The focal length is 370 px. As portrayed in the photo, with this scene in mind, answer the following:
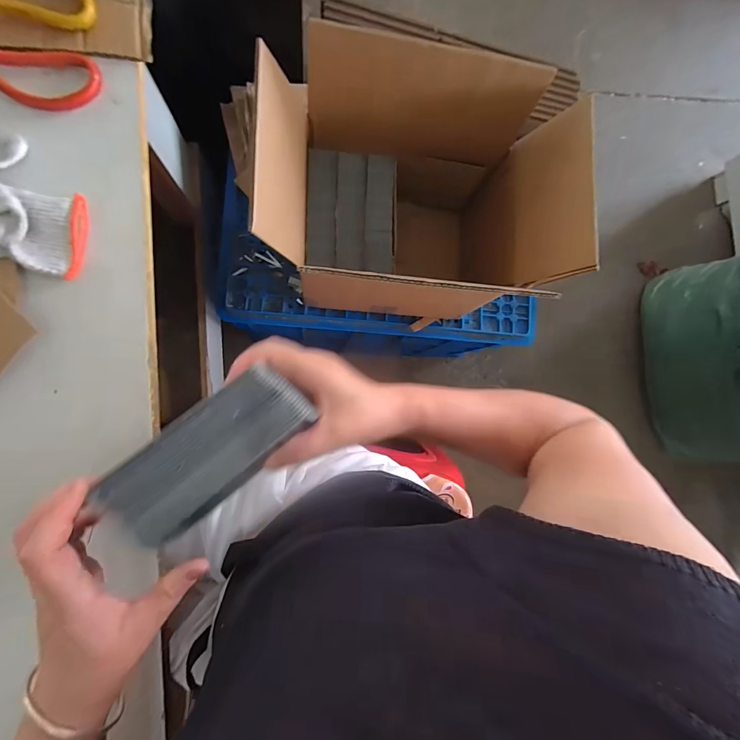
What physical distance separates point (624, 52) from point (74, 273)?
1874 millimetres

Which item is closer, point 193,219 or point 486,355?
point 193,219

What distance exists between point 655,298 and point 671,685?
1359 mm

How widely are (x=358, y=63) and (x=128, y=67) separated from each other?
293mm

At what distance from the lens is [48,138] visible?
0.31 metres

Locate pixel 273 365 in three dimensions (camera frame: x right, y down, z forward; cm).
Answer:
(-6.7, -0.3, 25.3)

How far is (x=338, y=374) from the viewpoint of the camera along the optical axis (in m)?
0.27

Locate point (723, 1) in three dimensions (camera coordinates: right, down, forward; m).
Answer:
(1.250, -1.306, 1.265)

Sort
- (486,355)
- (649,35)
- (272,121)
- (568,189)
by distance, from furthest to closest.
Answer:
(649,35) → (486,355) → (568,189) → (272,121)

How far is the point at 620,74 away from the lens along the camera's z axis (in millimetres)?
1311

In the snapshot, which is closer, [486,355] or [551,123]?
[551,123]

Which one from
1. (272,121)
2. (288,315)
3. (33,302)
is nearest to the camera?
(33,302)

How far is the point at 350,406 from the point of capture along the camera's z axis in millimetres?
265

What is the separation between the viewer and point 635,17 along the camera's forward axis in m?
1.29

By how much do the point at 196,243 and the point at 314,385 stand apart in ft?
2.10

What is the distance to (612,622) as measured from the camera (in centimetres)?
15.0

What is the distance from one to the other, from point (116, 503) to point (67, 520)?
0.02 meters

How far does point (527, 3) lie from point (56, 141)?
1612mm

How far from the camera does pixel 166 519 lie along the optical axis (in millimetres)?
229

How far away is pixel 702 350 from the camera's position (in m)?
0.95

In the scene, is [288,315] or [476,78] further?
[288,315]

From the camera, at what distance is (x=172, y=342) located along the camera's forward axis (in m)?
0.79

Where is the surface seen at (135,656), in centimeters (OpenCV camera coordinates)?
(-14.8, 18.0, 23.5)
